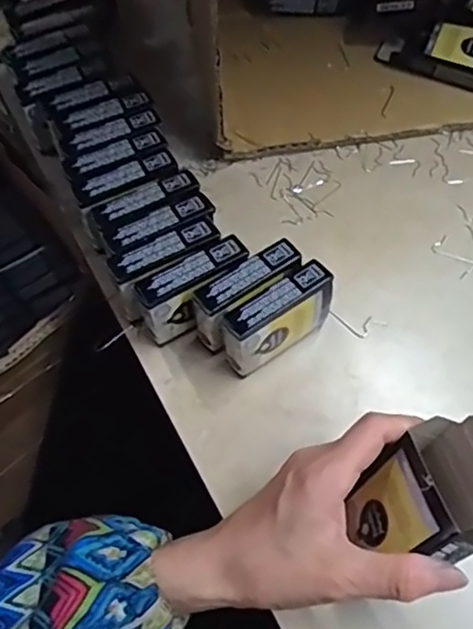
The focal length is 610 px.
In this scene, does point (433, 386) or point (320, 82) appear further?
point (320, 82)

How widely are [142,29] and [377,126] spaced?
0.231 metres

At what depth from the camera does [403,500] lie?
30.4 centimetres

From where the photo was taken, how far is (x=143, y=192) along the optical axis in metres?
0.408

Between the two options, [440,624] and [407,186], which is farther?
[407,186]

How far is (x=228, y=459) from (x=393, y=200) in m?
0.239

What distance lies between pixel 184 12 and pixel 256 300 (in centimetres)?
32.1

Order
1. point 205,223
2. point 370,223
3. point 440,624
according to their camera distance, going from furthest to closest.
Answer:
point 370,223, point 205,223, point 440,624

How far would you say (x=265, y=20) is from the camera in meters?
0.547

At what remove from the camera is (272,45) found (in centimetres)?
54.8

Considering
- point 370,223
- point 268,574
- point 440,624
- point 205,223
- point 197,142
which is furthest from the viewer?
point 197,142

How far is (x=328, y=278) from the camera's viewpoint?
14.88 inches

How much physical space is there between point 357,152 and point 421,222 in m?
0.080

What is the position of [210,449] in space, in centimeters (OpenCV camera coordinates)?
(-1.6, 8.4, 38.3)

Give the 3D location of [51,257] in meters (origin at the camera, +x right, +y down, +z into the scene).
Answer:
(-0.207, -0.064, 0.689)

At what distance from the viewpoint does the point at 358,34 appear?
54.3cm

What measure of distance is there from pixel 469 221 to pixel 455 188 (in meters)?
0.033

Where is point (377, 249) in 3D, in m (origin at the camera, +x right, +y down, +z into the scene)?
(0.104, -0.048, 0.450)

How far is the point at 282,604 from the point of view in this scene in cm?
29.8

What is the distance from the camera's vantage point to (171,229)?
0.393m

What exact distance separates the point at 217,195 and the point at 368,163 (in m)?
0.125

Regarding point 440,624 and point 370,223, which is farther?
point 370,223

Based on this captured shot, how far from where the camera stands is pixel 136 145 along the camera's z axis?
42.7 centimetres
